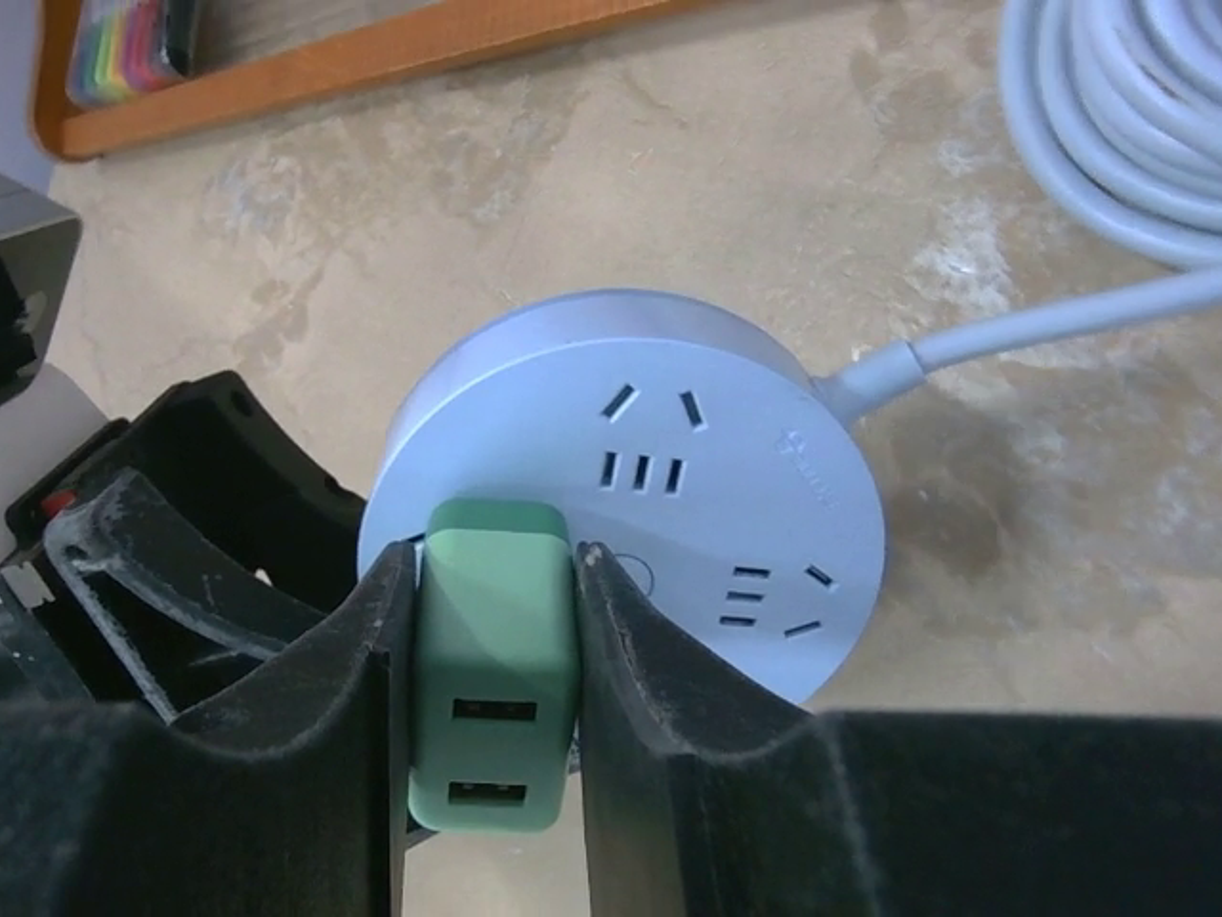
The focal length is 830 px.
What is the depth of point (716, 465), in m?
0.151
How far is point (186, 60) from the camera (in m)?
0.389
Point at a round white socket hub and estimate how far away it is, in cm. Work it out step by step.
Position in the image: (619, 409)
Edge pixels: (407, 398), (882, 542)
Apparent size = sqrt((882 - 407)**2 + (542 - 398)**2) = 496 px
True size ~ 9.4 cm
Distance from the camera = focal length * true size / apparent size = 830 * 9.4 / 496 = 15.7 cm
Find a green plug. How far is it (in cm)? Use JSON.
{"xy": [495, 639], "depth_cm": 12.8}
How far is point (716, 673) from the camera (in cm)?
8.7
